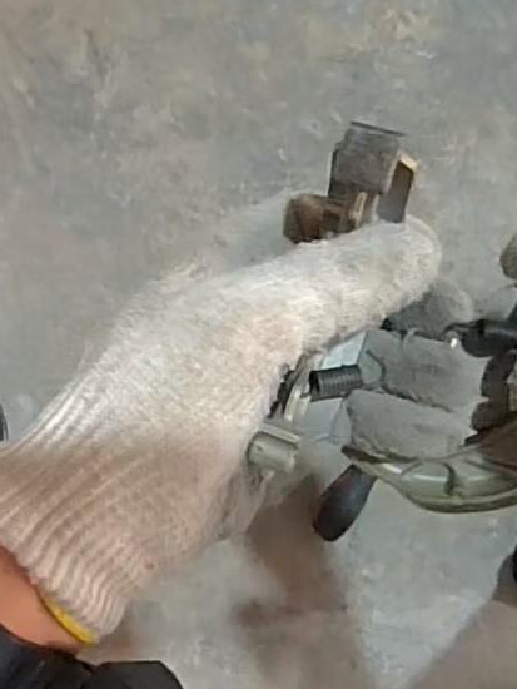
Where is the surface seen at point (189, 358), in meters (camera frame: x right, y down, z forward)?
(-0.018, 0.004, 0.194)

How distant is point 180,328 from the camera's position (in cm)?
19.8

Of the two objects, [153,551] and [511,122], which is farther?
[511,122]

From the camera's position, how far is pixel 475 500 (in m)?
0.273

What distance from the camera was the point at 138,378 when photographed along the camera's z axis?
0.196 meters

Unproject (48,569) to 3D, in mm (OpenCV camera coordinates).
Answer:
(-56, 60, 195)

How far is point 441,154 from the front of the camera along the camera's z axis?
694mm

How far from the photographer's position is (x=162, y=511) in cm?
20.7

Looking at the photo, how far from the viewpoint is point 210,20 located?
665mm

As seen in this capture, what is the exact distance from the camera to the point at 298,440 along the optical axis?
0.222m

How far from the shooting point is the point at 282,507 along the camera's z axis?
72.6cm

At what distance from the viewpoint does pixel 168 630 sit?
730 millimetres

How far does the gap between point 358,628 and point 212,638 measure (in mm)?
143

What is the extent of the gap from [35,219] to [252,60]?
24.1 centimetres

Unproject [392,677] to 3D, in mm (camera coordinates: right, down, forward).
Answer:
(129, 327, 754)

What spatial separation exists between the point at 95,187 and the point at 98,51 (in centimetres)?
11.9

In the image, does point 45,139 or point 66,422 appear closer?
point 66,422

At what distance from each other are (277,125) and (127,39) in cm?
15.5

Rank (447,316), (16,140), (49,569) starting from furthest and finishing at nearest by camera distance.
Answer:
(16,140), (447,316), (49,569)

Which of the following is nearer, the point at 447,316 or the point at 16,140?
the point at 447,316

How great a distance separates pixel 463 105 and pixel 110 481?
1.915ft

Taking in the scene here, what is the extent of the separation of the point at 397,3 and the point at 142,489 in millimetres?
595

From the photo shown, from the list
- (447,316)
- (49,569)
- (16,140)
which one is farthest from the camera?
(16,140)
